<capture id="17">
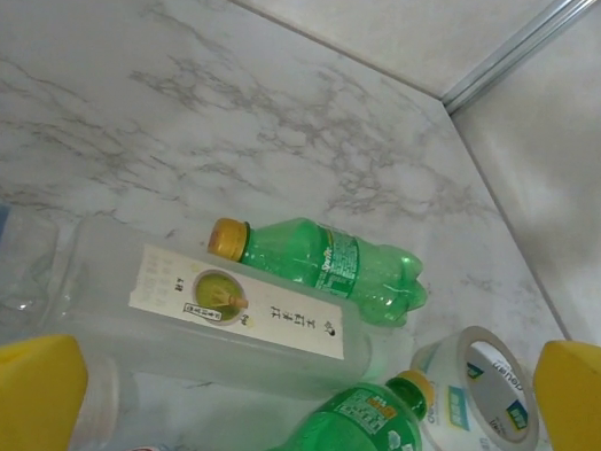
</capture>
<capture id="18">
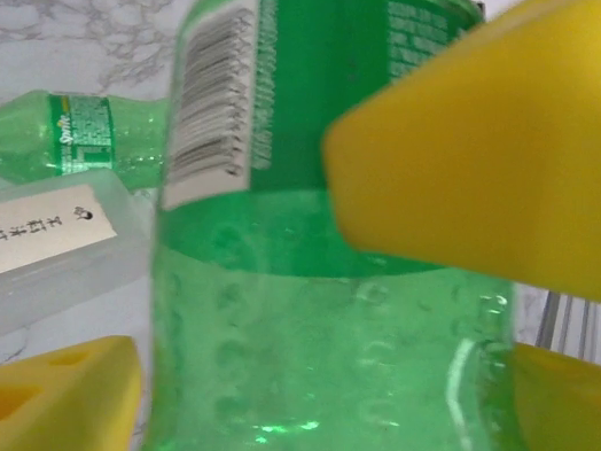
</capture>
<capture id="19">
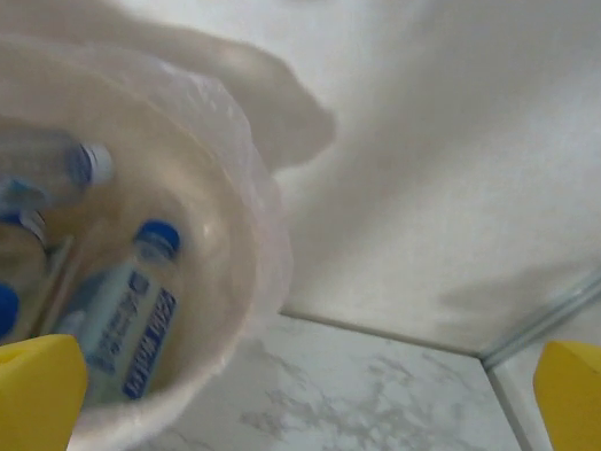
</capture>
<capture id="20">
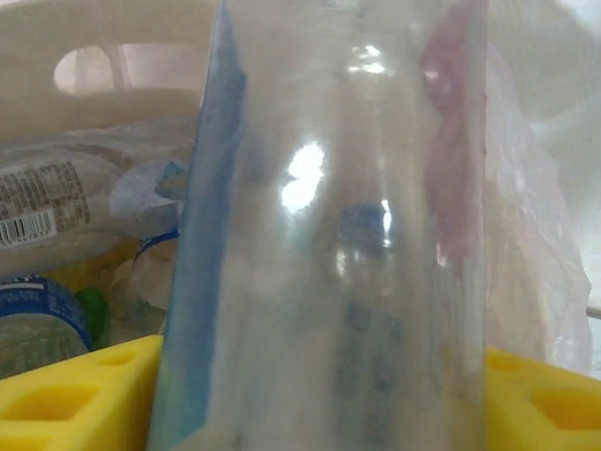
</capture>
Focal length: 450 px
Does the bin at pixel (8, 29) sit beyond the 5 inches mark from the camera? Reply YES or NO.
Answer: YES
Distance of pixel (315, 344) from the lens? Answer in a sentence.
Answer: Its depth is about 2.6 inches.
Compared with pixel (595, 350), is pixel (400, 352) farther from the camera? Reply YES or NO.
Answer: NO
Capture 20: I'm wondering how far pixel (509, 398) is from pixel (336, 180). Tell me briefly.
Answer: Estimated: 1.7 inches.
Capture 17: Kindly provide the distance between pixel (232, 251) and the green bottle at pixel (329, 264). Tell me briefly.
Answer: approx 2.5 inches
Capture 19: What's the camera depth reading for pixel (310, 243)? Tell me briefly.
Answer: About 23.7 inches.
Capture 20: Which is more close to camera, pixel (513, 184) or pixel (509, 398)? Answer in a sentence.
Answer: Pixel (509, 398) is closest.
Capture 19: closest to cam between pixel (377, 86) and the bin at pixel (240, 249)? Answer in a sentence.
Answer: The bin at pixel (240, 249) is the nearer one.
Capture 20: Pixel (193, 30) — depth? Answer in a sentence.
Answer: That's 8.4 inches.
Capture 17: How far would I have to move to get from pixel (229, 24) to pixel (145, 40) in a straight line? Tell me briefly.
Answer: Somewhere around 4.9 inches.
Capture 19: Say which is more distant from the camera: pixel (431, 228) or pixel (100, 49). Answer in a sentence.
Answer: I'd go with pixel (431, 228).
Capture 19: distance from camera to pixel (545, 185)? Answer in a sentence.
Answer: It's roughly 23.4 inches from the lens.
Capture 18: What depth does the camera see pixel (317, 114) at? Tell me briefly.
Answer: Maybe 2.4 inches.
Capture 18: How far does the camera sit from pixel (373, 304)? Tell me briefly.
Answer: Approximately 2.4 inches.
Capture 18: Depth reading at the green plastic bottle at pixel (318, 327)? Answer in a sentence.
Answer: I'd say 2.4 inches.
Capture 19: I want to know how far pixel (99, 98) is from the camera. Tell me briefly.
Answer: 12.9 inches.
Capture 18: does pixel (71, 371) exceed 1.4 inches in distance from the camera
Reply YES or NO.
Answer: YES
